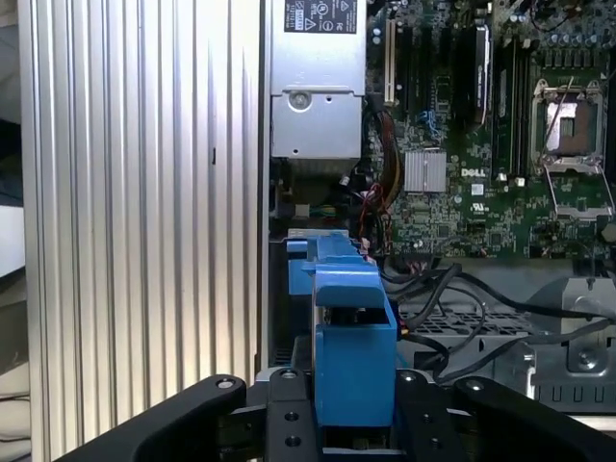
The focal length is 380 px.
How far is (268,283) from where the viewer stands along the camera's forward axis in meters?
0.266

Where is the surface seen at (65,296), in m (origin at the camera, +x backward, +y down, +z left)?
(-0.435, 0.070, 0.278)

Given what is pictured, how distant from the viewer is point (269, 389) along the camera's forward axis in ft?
0.362

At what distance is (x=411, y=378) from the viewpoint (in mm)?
120

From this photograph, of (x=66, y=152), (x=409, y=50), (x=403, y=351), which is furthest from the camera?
(x=66, y=152)

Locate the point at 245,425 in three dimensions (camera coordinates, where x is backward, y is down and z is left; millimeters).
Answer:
(-106, 53, 17)

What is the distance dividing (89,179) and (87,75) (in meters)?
0.117

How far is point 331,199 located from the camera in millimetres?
396

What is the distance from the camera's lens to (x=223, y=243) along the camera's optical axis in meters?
0.437

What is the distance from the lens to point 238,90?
1.421ft

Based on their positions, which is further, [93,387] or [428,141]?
[93,387]

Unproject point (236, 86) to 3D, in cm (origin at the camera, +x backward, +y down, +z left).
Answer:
(-43.3, -17.1, 8.1)

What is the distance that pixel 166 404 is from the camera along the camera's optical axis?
9.7 centimetres

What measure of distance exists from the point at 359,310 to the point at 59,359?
46.1cm

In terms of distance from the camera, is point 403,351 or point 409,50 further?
point 409,50

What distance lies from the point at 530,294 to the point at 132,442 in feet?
1.481

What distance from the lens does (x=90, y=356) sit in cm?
43.6

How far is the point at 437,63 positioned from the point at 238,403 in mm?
407

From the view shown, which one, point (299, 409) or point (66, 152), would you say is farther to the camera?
point (66, 152)

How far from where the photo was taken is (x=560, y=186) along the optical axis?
1.349 ft

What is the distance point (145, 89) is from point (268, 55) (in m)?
0.231

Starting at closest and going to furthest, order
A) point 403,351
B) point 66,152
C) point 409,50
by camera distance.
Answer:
point 403,351 < point 409,50 < point 66,152

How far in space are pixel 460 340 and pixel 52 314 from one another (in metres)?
0.442
